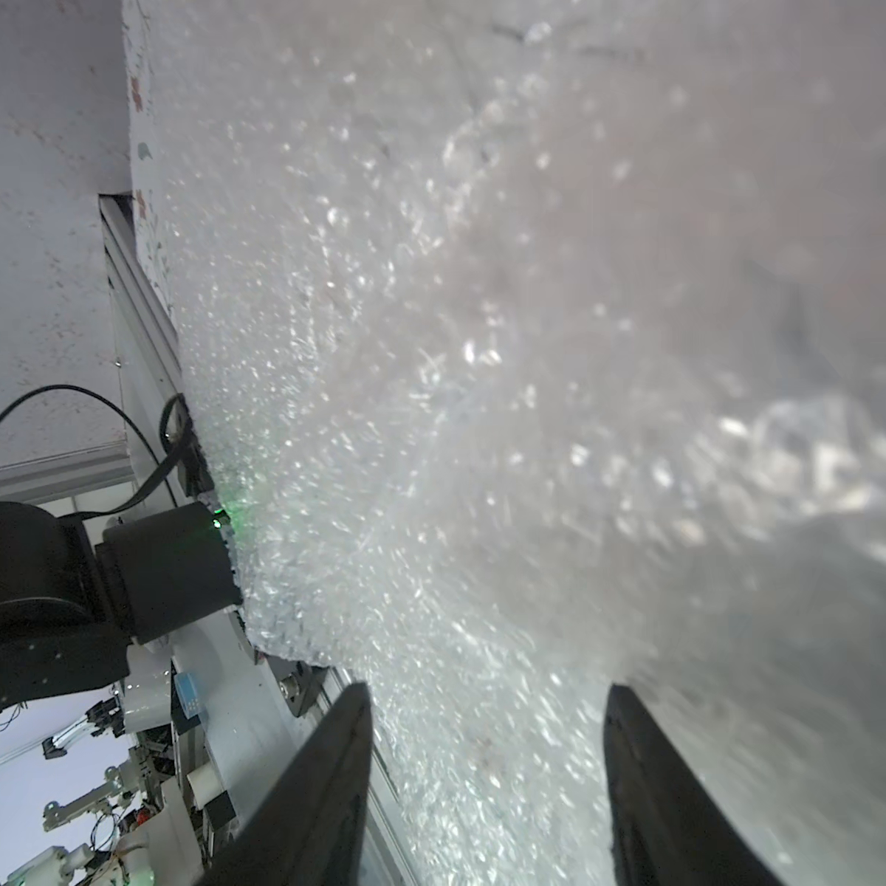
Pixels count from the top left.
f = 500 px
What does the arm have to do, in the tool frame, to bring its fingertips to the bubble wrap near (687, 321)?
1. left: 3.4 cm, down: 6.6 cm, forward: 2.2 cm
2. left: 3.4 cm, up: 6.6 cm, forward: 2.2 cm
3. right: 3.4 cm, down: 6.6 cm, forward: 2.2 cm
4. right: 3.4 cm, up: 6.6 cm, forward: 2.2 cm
4
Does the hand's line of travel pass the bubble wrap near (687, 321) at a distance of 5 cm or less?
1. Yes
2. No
2
